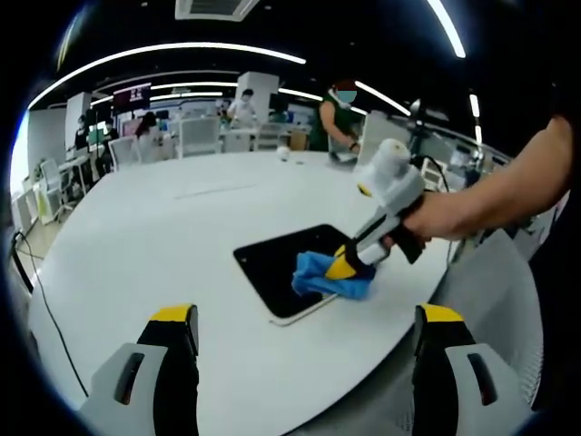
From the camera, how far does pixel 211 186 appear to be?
1.856 feet

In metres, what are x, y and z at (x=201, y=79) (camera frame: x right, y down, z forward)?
(-3.122, -4.520, 4.238)

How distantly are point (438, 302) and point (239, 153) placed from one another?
3.887 feet

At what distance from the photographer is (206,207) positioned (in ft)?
1.45

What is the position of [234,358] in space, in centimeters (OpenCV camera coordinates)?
(-7.1, 14.7, 16.1)

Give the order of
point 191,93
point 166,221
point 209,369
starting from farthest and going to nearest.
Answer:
1. point 191,93
2. point 166,221
3. point 209,369

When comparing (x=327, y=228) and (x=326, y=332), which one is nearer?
(x=326, y=332)

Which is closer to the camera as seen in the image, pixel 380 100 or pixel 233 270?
pixel 233 270

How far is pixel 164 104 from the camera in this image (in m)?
4.13

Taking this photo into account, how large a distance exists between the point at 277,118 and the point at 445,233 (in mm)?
4663

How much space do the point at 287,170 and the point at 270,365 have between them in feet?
2.56

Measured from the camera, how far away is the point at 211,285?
0.25 m

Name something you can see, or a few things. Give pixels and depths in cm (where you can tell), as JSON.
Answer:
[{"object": "dark rectangular mirror", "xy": [283, 262]}, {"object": "cable", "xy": [54, 322]}, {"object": "cloth", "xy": [320, 273], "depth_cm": 27.2}, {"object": "white table", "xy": [172, 245], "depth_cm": 30.1}]

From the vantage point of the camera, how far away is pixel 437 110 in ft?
12.23

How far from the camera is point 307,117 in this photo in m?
5.53

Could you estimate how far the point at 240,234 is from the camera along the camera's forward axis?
0.36 m

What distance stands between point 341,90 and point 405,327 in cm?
193.2

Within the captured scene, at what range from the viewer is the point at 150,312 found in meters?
0.18
